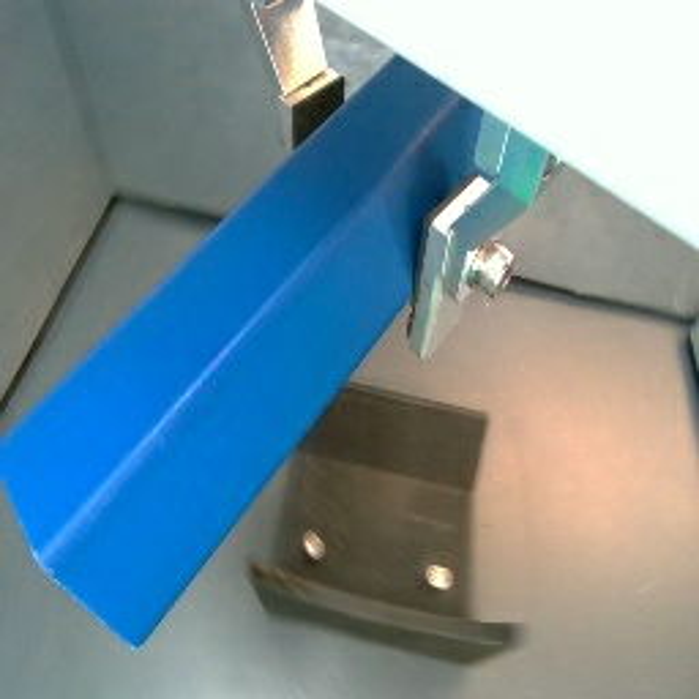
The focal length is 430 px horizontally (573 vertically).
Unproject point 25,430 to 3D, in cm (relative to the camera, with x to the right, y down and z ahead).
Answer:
(-7.1, 1.3, 9.5)

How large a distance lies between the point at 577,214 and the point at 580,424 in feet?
0.427

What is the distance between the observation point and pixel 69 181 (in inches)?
13.72

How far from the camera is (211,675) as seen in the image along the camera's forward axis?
0.234m

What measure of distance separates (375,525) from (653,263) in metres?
0.283

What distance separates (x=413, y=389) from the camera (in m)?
0.316

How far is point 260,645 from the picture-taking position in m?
0.241

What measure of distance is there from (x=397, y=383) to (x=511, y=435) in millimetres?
86

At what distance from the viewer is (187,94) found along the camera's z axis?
35.9 cm

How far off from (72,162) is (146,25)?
0.346 feet

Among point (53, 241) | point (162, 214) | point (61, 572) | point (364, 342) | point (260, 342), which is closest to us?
point (61, 572)

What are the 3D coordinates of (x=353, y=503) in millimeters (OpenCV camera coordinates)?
(8, 72, 270)

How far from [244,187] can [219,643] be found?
0.263m

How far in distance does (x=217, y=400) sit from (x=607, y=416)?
311 millimetres

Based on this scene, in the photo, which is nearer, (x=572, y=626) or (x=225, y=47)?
(x=572, y=626)

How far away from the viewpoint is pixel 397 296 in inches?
5.54

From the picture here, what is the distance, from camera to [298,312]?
0.366 feet

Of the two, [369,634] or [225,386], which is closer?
[225,386]

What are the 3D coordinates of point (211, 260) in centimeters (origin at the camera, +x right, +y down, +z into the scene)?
(-3.4, -1.8, 11.3)

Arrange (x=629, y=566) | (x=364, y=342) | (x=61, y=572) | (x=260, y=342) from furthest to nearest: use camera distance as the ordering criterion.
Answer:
(x=629, y=566) → (x=364, y=342) → (x=260, y=342) → (x=61, y=572)

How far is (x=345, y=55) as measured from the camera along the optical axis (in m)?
0.344

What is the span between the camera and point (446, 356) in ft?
1.081

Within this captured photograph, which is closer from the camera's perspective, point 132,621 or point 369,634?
point 132,621
